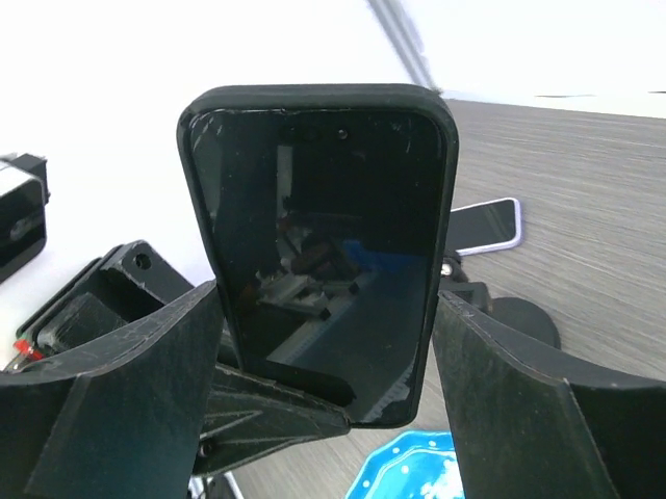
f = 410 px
Q1. Which one is farther, camera-wise: pixel (461, 325) or pixel (288, 372)?
A1. pixel (288, 372)

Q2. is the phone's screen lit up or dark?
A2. the phone's screen is dark.

Q3. Of the two, pixel (600, 76) and pixel (568, 422), which is closest to the camera?
A3. pixel (568, 422)

Q4. Is the phone at (317, 250) or pixel (175, 119) the nearer one?
A4. phone at (317, 250)

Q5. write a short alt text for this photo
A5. gripper near a glossy black device over a table

Q6. Which is the far one, pixel (419, 478) or pixel (583, 142)?
A6. pixel (583, 142)

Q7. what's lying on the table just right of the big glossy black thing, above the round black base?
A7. a phone

